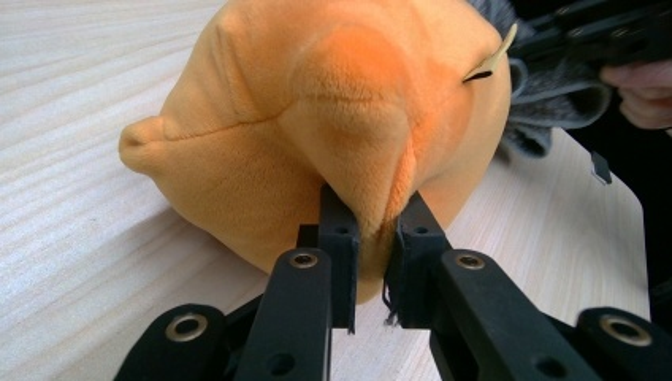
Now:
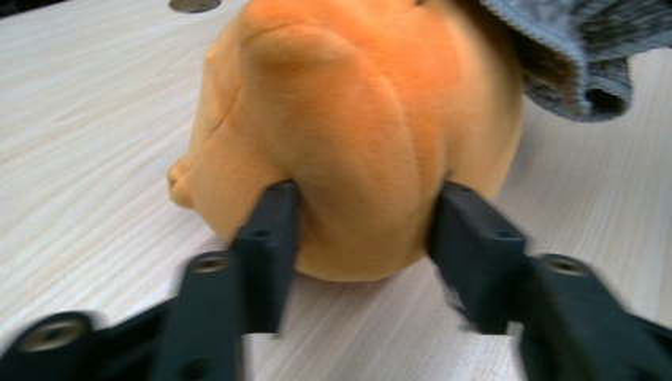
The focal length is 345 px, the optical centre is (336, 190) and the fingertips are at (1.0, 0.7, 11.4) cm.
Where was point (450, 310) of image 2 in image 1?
[384, 306]
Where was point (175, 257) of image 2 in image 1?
[93, 218]
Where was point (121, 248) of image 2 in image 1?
[20, 192]
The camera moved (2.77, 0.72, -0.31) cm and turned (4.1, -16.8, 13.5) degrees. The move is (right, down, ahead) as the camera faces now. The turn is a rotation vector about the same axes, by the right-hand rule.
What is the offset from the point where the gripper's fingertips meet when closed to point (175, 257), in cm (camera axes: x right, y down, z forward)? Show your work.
In image 1: (93, 218)
Lens distortion: small
Corrected for the turn = (93, 218) rotated by (-4.1, 16.8, -13.5) degrees = (232, 276)
Disparity in x = 232 - 175 = 57 px
Pixels from centre = 232 - 336 = -104 px
Depth = (focal length * move right - pixels from centre * move ahead) / disparity = (345 * 2.77 - (-104) * (-0.31)) / 57 = (955.65 - 32.24) / 57 = 923.41 / 57 = 16.2 cm
Right of the camera = (x - centre x) * depth / focal length = (175 - 336) * 16.2 / 345 = -7.6 cm
Down from the camera = (y - centre y) * depth / focal length = (257 - 190) * 16.2 / 345 = 3.1 cm
Offset = (right, down, depth) - fingertips = (-7.6, 3.1, 16.2) - (1.0, 0.7, 11.4) = (-8.6, 2.4, 4.8) cm
Would closing now pinch that exact spot? no
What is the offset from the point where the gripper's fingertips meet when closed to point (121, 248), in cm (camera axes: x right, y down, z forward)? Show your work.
In image 1: (20, 192)
Lens distortion: small
Corrected for the turn = (20, 192) rotated by (-4.1, 16.8, -13.5) degrees = (177, 265)
Disparity in x = 177 - 121 = 56 px
Pixels from centre = 177 - 336 = -159 px
Depth = (focal length * move right - pixels from centre * move ahead) / disparity = (345 * 2.77 - (-159) * (-0.31)) / 56 = (955.65 - 49.29) / 56 = 906.36 / 56 = 16.2 cm
Right of the camera = (x - centre x) * depth / focal length = (121 - 336) * 16.2 / 345 = -10.1 cm
Down from the camera = (y - centre y) * depth / focal length = (248 - 190) * 16.2 / 345 = 2.7 cm
Offset = (right, down, depth) - fingertips = (-10.1, 2.7, 16.2) - (1.0, 0.7, 11.4) = (-11.1, 2.0, 4.8) cm
Would closing now pinch that exact spot? no
